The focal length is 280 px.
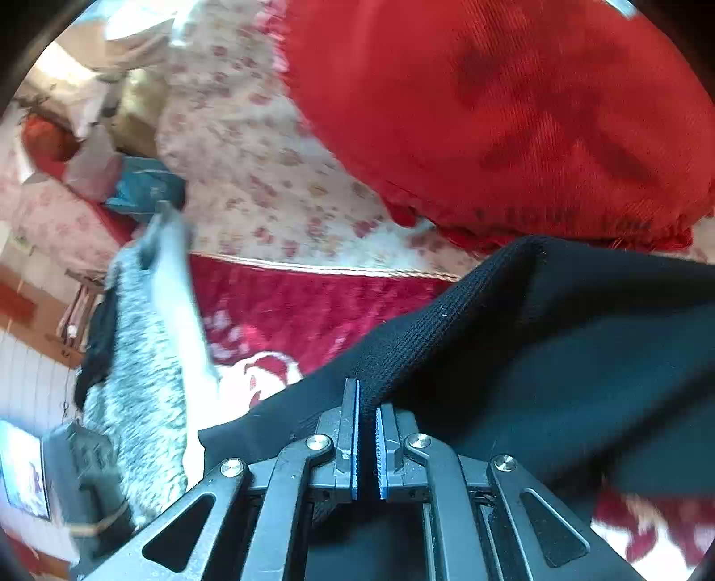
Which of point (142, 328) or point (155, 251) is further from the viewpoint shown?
point (155, 251)

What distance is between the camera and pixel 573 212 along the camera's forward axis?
0.126 m

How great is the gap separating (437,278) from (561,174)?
4.37 inches

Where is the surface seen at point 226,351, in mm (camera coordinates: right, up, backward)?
(-169, -43, -321)

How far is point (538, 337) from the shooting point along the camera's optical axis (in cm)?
11.3

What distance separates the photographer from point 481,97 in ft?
0.325

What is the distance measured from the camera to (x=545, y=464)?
90 mm

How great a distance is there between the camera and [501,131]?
11.0cm

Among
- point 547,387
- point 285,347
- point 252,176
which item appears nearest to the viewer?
point 547,387

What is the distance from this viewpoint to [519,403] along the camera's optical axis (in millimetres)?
112

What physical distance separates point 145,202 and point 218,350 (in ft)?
2.093

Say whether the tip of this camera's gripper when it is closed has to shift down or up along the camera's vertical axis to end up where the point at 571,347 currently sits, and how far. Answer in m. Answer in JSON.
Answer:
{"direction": "up", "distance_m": 0.022}

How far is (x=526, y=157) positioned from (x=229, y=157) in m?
0.440

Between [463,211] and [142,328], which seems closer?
[463,211]

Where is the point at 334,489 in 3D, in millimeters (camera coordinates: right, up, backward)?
(-7, -47, -64)

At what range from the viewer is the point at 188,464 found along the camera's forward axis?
9.71 inches

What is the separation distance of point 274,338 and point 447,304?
0.206 meters

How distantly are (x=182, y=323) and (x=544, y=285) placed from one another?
1.244 feet

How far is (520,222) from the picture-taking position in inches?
6.27

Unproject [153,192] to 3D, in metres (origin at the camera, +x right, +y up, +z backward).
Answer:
(-0.620, 0.375, -0.593)

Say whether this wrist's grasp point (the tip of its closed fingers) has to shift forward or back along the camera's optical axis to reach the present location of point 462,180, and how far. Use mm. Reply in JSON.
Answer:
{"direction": "forward", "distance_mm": 24}

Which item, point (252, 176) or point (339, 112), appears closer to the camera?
point (339, 112)

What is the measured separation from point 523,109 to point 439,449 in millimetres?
160

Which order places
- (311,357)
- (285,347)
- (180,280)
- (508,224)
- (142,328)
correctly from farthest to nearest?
(180,280) → (142,328) → (285,347) → (311,357) → (508,224)

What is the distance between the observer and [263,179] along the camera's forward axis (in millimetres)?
360

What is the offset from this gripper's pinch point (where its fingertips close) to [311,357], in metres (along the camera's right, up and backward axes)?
(-0.040, 0.004, -0.091)

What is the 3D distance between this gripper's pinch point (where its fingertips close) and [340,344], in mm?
80
